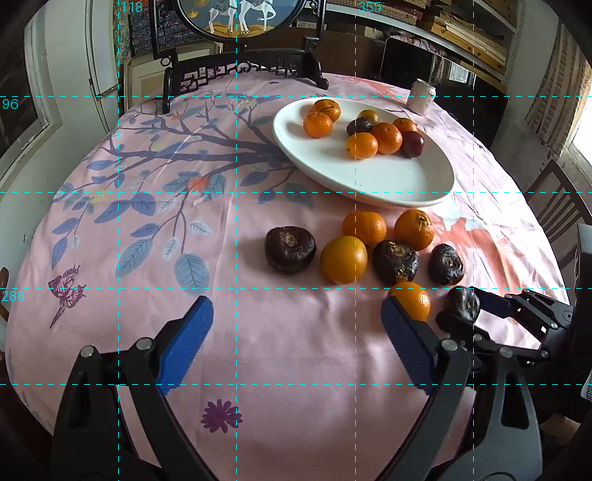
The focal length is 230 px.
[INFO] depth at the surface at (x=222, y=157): 10 inches.
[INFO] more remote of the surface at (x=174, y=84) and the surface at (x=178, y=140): The surface at (x=174, y=84).
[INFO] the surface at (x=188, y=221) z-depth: 8 inches.
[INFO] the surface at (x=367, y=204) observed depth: 9 inches.
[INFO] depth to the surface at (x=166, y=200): 8 inches.
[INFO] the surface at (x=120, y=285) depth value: 6 inches.
